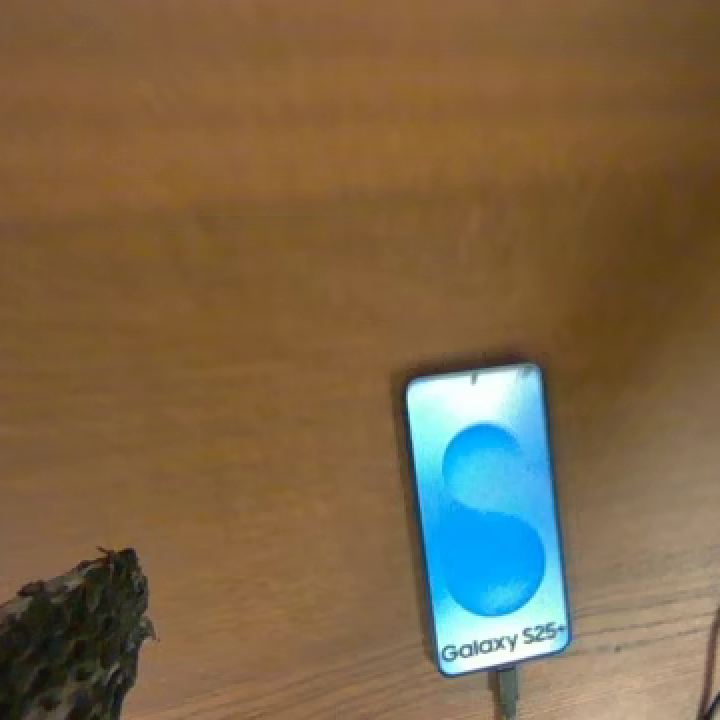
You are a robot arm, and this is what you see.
The side-to-side move that centers the gripper on the phone near <475, 409> is 0.010 m to the right.
The axial distance from the jaws to the phone near <475, 409> is 0.221 m.
